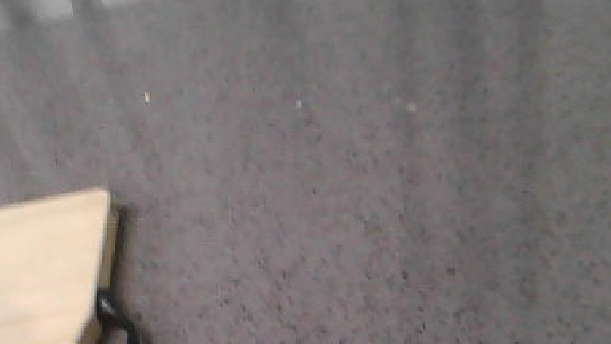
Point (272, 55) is 0 millimetres above the table.
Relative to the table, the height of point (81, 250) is 18 millimetres.
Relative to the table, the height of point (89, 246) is 19 millimetres.
